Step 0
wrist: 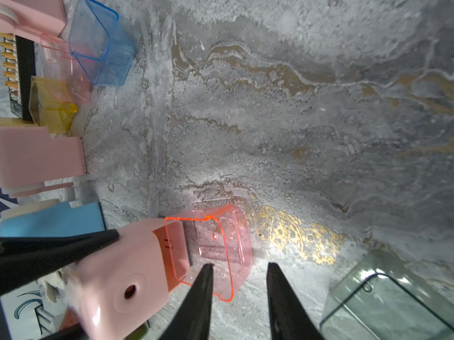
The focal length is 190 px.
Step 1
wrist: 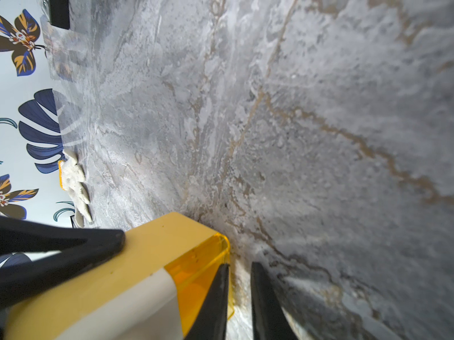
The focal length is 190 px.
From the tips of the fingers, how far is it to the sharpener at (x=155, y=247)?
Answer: 4.8 centimeters
